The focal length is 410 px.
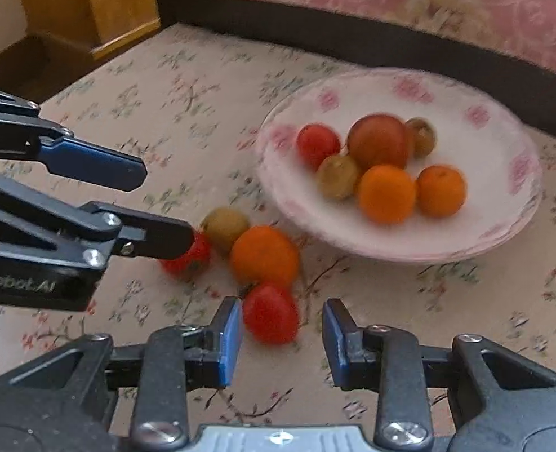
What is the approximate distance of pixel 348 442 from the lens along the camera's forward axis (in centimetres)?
5.7

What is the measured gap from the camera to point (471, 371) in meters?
0.074

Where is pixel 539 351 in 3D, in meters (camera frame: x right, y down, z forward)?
(0.135, 0.066, 0.180)

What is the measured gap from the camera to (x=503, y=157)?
250mm

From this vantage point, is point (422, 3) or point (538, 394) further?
point (422, 3)

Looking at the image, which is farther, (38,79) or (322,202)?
(38,79)

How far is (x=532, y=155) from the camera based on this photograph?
0.228 meters

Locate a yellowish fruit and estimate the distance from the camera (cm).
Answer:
[224, 225], 23.0 cm

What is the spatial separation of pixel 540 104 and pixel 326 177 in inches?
7.76

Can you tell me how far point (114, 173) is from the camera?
0.192 m

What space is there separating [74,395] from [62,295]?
0.154ft

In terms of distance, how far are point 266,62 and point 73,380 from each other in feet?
1.219

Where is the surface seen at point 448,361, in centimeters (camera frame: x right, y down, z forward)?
(3.9, 3.1, 8.8)

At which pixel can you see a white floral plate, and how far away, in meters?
(496,236), 0.195 meters

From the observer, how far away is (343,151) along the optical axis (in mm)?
286

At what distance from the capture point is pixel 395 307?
21.1 centimetres

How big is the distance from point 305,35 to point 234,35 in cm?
9.5

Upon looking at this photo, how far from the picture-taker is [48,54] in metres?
1.012

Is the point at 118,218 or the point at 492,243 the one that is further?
the point at 492,243
